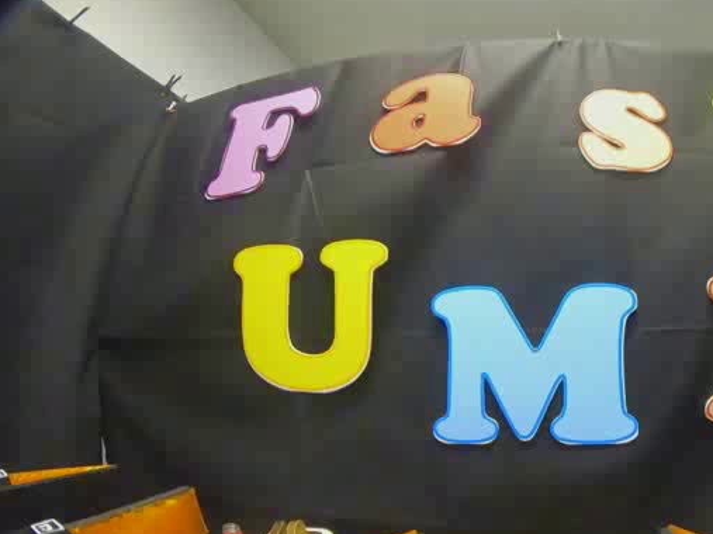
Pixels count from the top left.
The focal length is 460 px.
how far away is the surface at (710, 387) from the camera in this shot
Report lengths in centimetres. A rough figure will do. 56 centimetres
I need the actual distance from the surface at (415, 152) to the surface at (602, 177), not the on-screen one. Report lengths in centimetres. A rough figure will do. 37 centimetres
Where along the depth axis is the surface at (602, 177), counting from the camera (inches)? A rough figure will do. 30 inches
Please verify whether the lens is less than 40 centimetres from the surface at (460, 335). nope
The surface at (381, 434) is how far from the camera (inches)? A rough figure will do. 30 inches
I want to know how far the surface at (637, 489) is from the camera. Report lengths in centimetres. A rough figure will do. 55 centimetres
